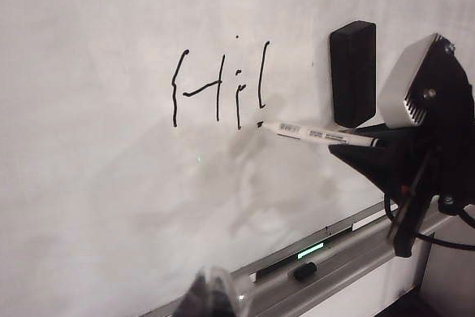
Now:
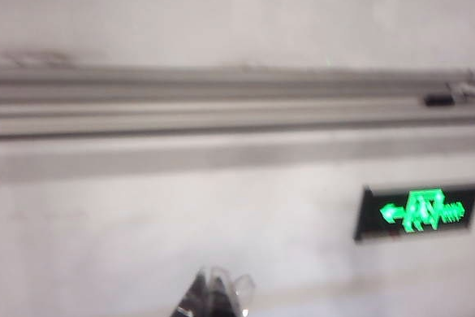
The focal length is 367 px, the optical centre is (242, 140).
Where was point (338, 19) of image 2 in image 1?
[199, 253]
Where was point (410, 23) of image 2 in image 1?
[265, 225]
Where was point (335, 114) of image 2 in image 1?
out of view
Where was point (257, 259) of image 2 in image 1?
out of view
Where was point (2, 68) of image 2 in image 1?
out of view
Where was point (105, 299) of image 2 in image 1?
out of view
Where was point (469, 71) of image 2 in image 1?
[322, 231]
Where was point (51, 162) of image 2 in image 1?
out of view
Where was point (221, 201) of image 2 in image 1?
out of view
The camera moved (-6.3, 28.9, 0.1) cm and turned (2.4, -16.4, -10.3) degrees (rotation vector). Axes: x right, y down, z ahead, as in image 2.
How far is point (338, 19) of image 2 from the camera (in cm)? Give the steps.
In image 1: (199, 253)
Lens distortion: small
With the camera's turn undone = (199, 253) rotated by (-2.4, 16.4, 10.3) degrees = (283, 270)
Parallax in y = 270 - 19 = 251 px
Pixels from centre = 270 - 140 = 130 px
Depth = (focal length × move down - pixels from centre × move ahead) / parallax = (367 × 28.9 - 130 × 0.1) / 251 = (10606.3 - 13) / 251 = 10593.3 / 251 = 42.2 cm
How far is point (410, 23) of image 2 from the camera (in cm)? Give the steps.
In image 1: (265, 225)
Lens distortion: small
With the camera's turn undone = (265, 225) rotated by (-2.4, 16.4, 10.3) degrees = (357, 259)
Parallax in y = 259 - 23 = 236 px
Pixels from centre = 259 - 140 = 119 px
Depth = (focal length × move down - pixels from centre × move ahead) / parallax = (367 × 28.9 - 119 × 0.1) / 236 = (10606.3 - 11.9) / 236 = 10594.4 / 236 = 44.9 cm
